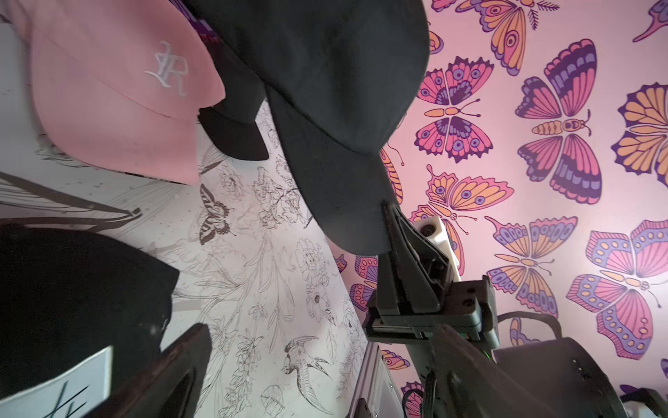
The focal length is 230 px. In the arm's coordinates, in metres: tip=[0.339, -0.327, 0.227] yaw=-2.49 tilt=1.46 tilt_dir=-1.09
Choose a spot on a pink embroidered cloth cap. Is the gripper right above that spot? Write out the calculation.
Pink embroidered cloth cap: pixel (118, 108)
Where the gripper would land: (76, 416)
Error right in the image ≈ -0.134 m, after correcting for the viewing angle (in raw pixels, the point is right of the landing spot)
Error up in the image ≈ 0.200 m
Image right, in the arm's axes = (cos(yaw), sin(yaw)) = (cos(-2.49), sin(-2.49)) = (-0.795, -0.606)
Image up, in the arm's axes = (-sin(yaw), cos(yaw)) = (0.606, -0.795)
Move = error right × image right + error up × image up = -0.134 × (-0.795, -0.606) + 0.200 × (0.606, -0.795) = (0.228, -0.078) m
New position = tip + move = (0.339, -0.327) + (0.228, -0.078) = (0.567, -0.405) m
Length of the move = √(0.228² + (-0.078)²) = 0.241 m
Lined up (within 0.02 m)? 0.241 ≥ 0.02, so no
